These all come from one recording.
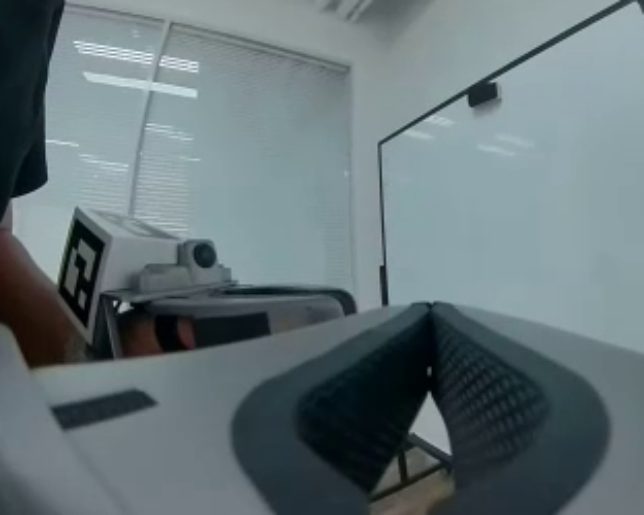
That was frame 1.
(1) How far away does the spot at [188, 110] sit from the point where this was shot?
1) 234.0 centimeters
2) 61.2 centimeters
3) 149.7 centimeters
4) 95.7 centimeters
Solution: 3) 149.7 centimeters
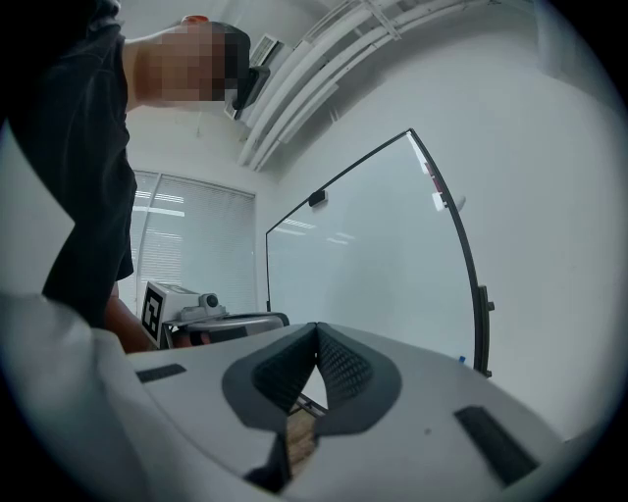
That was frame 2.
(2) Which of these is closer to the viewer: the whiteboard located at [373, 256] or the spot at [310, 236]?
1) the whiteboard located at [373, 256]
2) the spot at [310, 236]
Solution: 1) the whiteboard located at [373, 256]
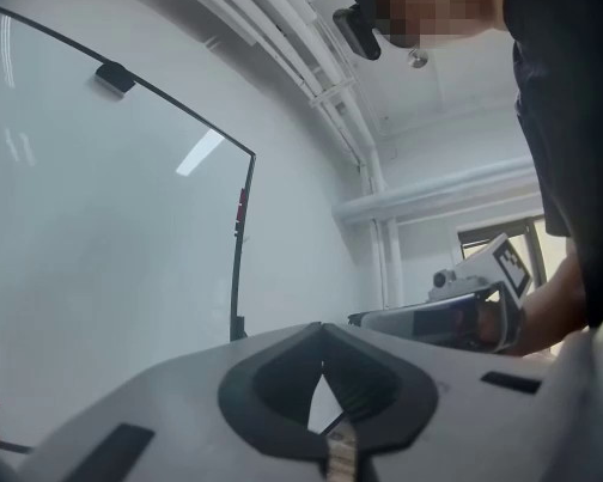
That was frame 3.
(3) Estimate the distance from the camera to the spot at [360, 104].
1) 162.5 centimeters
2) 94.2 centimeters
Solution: 1) 162.5 centimeters
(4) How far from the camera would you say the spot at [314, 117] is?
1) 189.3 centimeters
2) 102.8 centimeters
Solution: 1) 189.3 centimeters
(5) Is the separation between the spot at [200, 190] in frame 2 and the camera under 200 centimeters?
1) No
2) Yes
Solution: 2) Yes
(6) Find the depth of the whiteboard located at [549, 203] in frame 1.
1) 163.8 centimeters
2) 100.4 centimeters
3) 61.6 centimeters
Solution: 3) 61.6 centimeters
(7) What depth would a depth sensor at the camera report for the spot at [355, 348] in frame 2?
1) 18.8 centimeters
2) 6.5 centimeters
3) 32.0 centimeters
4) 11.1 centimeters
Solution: 2) 6.5 centimeters
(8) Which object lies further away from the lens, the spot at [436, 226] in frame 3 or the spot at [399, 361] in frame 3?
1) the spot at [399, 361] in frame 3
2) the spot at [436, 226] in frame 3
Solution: 2) the spot at [436, 226] in frame 3
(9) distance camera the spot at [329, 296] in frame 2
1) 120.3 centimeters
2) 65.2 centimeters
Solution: 2) 65.2 centimeters
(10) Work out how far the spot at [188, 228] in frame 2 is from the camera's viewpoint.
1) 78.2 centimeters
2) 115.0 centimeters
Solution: 2) 115.0 centimeters
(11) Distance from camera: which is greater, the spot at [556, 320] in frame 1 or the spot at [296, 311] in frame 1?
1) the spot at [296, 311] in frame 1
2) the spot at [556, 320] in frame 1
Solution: 2) the spot at [556, 320] in frame 1
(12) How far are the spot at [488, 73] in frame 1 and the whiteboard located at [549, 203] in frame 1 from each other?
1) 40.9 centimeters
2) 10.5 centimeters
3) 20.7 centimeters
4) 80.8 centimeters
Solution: 4) 80.8 centimeters
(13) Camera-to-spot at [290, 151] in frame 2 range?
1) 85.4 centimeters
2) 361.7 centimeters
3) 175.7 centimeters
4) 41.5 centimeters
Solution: 3) 175.7 centimeters
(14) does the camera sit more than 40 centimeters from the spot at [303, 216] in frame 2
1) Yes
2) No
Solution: 1) Yes
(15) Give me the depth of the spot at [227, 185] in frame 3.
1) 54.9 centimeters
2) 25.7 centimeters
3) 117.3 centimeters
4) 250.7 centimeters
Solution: 1) 54.9 centimeters
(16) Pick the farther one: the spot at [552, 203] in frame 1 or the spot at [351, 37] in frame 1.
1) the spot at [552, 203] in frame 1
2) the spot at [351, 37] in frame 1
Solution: 2) the spot at [351, 37] in frame 1
